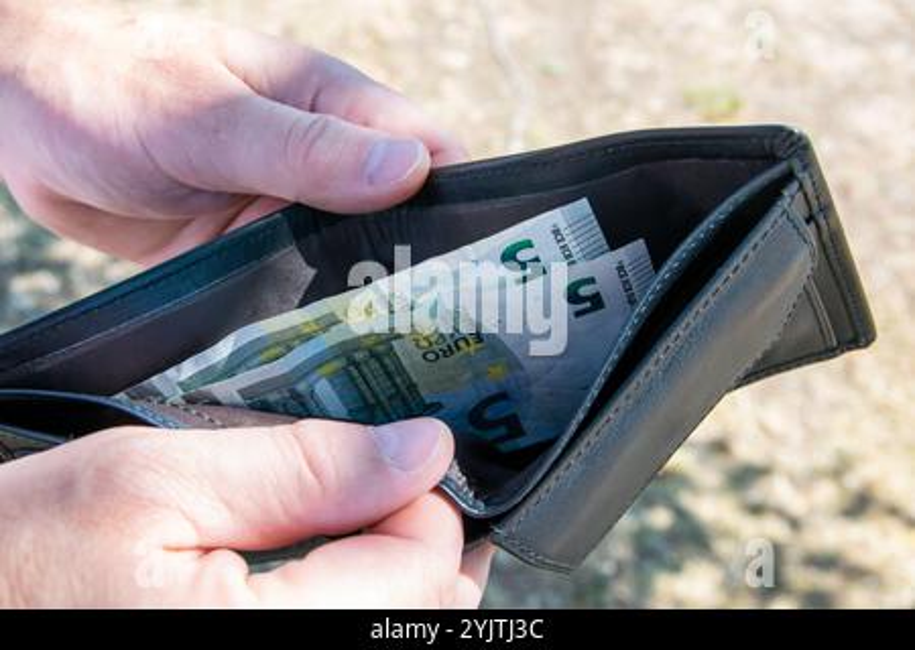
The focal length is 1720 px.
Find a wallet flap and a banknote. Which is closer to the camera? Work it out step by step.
Wallet flap: pixel (665, 395), depth ≈ 35.0 cm
Banknote: pixel (318, 317), depth ≈ 38.7 cm
Depths: 35.0 < 38.7
Closer to the camera: wallet flap
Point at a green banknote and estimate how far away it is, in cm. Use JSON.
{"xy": [444, 344], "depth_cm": 39.0}
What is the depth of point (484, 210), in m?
0.381
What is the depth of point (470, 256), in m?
0.385
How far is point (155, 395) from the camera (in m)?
0.384
